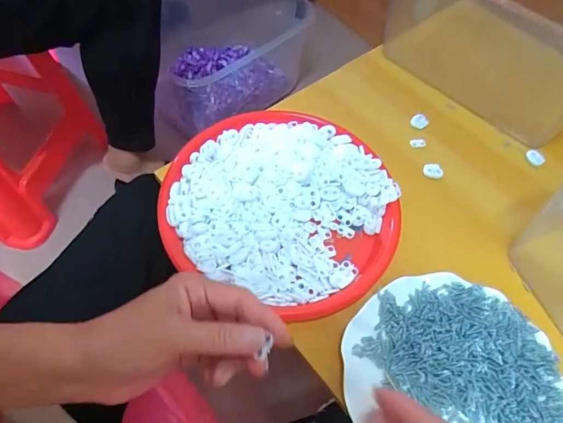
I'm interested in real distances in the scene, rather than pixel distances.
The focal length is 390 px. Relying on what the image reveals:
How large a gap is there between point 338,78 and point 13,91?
3.004ft

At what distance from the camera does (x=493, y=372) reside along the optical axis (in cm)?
32.7

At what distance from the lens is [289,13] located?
3.700ft

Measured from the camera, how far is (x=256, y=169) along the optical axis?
1.303ft

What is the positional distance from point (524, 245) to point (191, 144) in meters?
0.362

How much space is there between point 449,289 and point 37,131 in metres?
1.195

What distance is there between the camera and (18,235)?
0.849 m

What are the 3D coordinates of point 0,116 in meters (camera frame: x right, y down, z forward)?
(-0.793, -0.268, 1.093)

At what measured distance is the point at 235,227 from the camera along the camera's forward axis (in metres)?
0.382

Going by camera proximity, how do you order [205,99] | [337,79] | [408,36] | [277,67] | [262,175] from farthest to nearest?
1. [277,67]
2. [205,99]
3. [408,36]
4. [337,79]
5. [262,175]

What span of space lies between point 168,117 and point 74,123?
268 mm

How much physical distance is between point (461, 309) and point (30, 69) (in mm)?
1049

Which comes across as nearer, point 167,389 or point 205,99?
point 167,389

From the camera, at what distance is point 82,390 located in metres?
0.235

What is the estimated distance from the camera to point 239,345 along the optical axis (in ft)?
0.794

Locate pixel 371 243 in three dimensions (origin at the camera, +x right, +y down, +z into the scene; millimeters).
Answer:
(92, 32, 395)

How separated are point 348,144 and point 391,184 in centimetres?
6.5

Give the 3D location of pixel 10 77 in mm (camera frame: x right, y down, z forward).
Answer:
(-669, -330, 956)

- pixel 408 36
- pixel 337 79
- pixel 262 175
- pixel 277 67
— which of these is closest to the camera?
pixel 262 175

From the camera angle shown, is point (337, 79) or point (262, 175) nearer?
point (262, 175)

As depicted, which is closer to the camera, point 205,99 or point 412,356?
point 412,356

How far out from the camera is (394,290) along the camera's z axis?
35.4cm

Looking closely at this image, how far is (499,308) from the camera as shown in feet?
1.145
